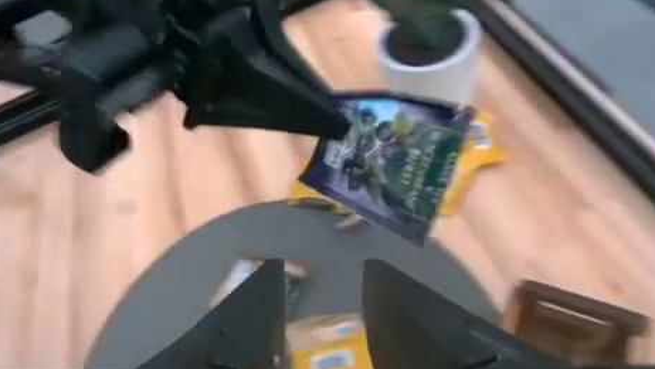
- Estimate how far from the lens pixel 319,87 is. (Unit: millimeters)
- Close to 235 millimetres.
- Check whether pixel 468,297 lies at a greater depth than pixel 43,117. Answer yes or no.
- No
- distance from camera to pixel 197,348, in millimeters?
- Maybe 61 millimetres.
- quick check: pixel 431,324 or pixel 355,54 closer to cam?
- The nearer one is pixel 431,324.
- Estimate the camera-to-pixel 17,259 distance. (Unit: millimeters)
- Depth: 502 millimetres.
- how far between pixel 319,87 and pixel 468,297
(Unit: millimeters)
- That's roughly 225 millimetres.
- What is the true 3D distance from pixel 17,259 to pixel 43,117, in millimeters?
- I'd say 239 millimetres.
